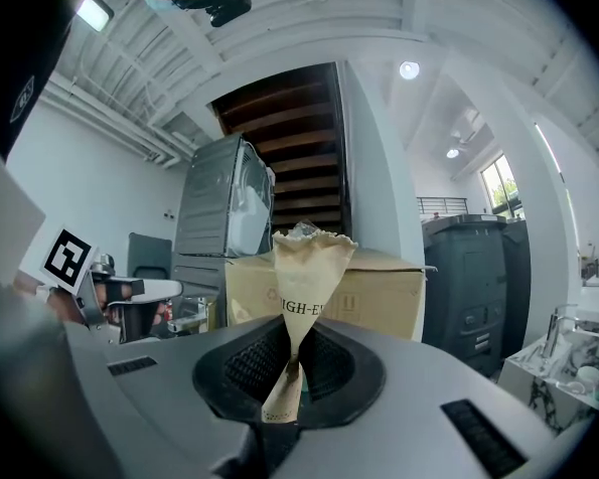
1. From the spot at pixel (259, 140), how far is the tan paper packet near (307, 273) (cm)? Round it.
Best guess: 189 cm.
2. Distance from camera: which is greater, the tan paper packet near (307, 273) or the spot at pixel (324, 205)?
That would be the spot at pixel (324, 205).
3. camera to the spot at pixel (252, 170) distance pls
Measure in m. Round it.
0.98 m, roughly.
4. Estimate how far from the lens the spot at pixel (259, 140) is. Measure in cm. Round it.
It's roughly 152 cm from the lens.
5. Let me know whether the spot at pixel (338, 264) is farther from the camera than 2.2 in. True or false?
True
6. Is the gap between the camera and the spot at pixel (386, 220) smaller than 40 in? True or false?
True
